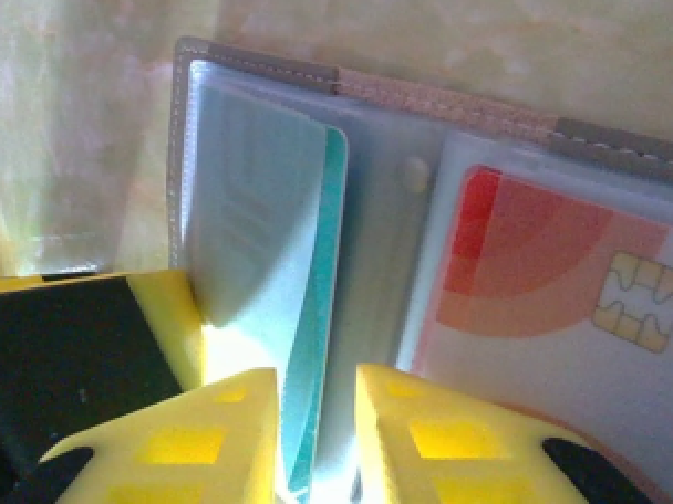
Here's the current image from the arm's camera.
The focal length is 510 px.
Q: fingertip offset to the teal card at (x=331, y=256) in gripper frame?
0.3 centimetres right / 1.5 centimetres up / 2.2 centimetres forward
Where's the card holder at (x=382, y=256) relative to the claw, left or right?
right
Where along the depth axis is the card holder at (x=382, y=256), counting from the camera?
about 10.1 centimetres
